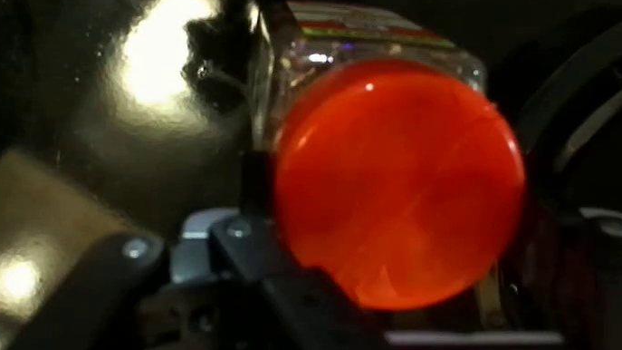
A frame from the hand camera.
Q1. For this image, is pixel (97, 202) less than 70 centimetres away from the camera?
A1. yes

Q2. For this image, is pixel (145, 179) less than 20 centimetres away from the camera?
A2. no

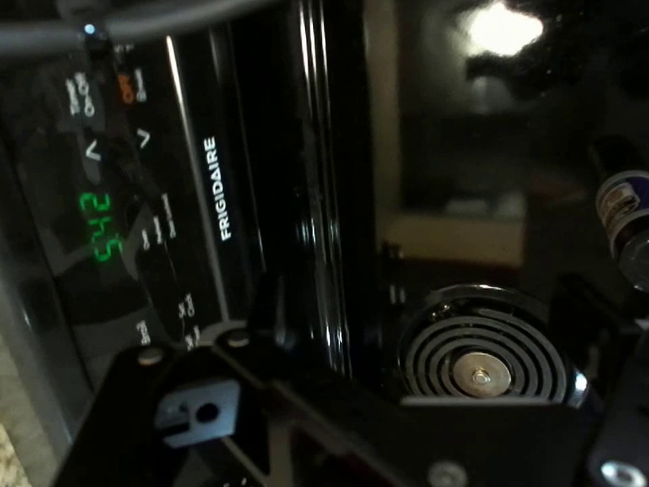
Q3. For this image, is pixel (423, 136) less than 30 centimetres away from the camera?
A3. no

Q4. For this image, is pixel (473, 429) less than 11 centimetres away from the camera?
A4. yes

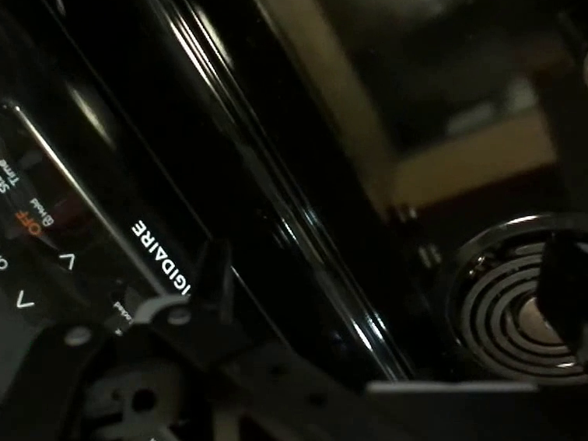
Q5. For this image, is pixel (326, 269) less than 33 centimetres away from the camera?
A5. no

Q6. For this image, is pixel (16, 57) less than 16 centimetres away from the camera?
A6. no

